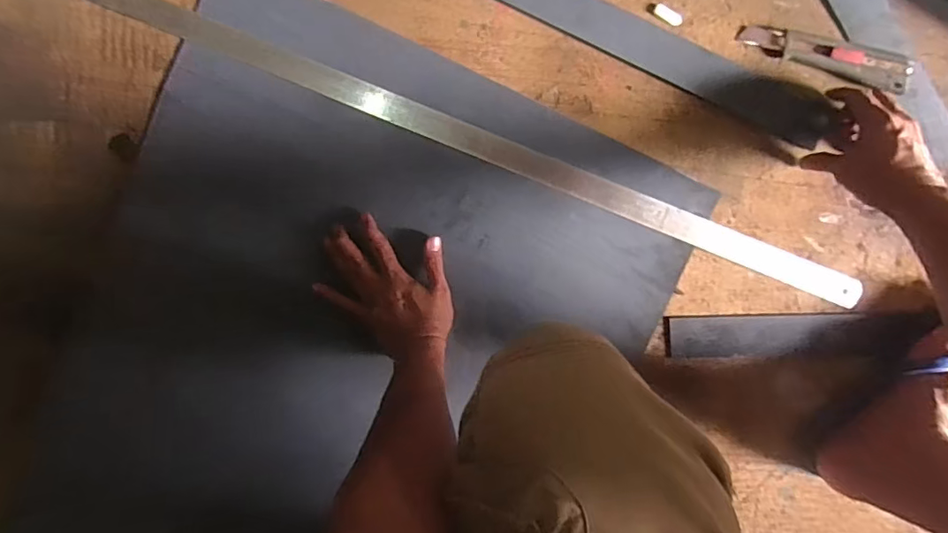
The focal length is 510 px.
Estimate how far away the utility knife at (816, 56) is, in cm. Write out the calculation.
Edges: (738, 31), (910, 77)
True size across the view: about 19.6 cm
Apparent size = sqrt((910 - 738)^2 + (77 - 31)^2) = 178 px
Depth = focal length * true size / apparent size = 510 * 19.6 / 178 = 56.2 cm
